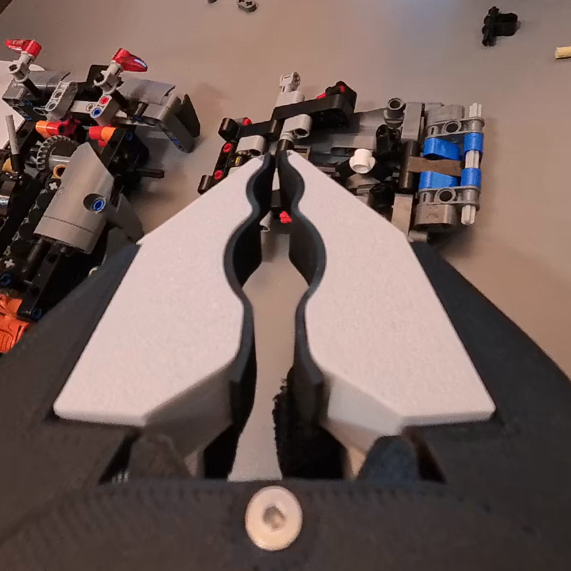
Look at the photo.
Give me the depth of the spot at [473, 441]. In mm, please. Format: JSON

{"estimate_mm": 66}

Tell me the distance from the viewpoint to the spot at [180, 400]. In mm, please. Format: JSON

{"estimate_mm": 69}

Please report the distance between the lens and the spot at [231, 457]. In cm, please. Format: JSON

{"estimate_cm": 18.3}

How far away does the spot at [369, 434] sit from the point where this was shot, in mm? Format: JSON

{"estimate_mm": 72}

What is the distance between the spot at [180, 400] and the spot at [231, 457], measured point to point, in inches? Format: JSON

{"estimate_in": 4.8}

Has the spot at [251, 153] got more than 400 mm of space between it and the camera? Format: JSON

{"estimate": false}

